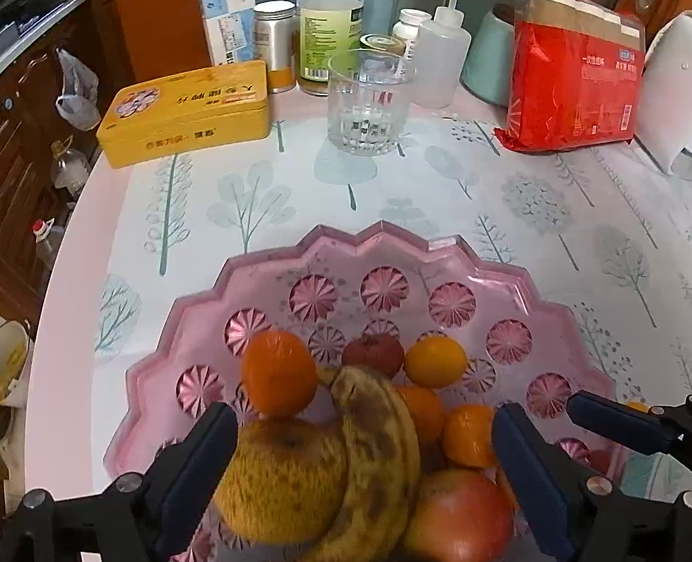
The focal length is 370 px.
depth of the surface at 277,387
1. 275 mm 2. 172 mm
2.
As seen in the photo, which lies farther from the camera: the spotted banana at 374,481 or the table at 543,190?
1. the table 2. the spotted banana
1.
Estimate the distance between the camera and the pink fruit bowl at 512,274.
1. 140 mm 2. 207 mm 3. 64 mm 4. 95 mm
2.
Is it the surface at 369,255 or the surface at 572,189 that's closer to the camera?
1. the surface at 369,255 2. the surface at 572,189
1.
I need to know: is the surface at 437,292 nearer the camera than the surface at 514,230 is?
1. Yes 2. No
1.
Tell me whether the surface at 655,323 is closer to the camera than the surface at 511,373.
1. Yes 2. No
2.
